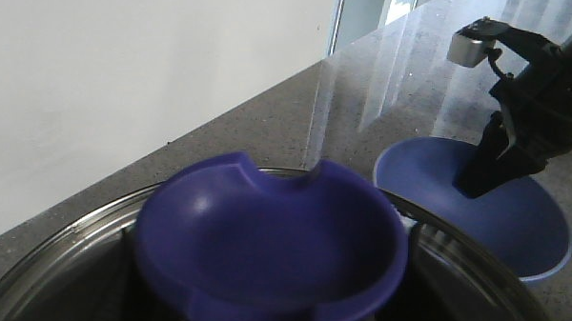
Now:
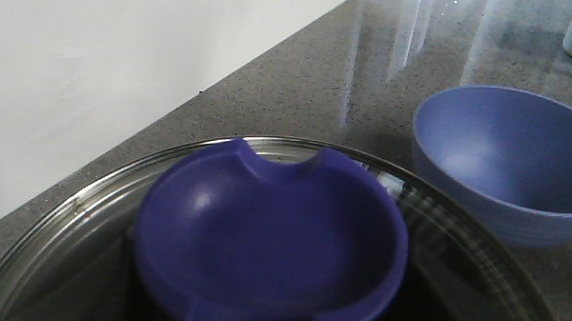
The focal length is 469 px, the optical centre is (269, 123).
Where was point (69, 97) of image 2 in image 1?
[44, 145]
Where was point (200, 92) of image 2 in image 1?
[168, 143]
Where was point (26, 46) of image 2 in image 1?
[11, 100]
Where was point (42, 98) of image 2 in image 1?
[20, 145]
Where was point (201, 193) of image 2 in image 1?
moved
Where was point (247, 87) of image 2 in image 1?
[211, 141]
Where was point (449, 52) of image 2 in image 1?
[398, 121]
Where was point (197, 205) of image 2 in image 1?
moved
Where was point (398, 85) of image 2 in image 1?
[348, 148]
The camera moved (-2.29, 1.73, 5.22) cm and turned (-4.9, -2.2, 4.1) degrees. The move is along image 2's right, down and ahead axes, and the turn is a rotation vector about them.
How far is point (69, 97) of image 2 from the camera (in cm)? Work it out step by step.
In image 1: (44, 145)
Lens distortion: small
With the camera's turn undone = (44, 145) rotated by (4.9, 2.2, -4.1) degrees = (67, 120)
Disparity in y = 120 - 97 = 23 px
Pixels from centre = 120 - 123 = -3 px
Depth = (focal length * move down - pixels from centre * move ahead) / disparity = (469 * 1.73 - (-3) * 5.22) / 23 = (811.37 - (-15.66)) / 23 = 827.03 / 23 = 36.0 cm
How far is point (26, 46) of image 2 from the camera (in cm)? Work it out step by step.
In image 1: (11, 100)
Lens distortion: small
With the camera's turn undone = (11, 100) rotated by (4.9, 2.2, -4.1) degrees = (30, 78)
Disparity in y = 78 - 46 = 32 px
Pixels from centre = 78 - 123 = -45 px
Depth = (focal length * move down - pixels from centre * move ahead) / disparity = (469 * 1.73 - (-45) * 5.22) / 32 = (811.37 - (-234.9)) / 32 = 1046.27 / 32 = 32.7 cm
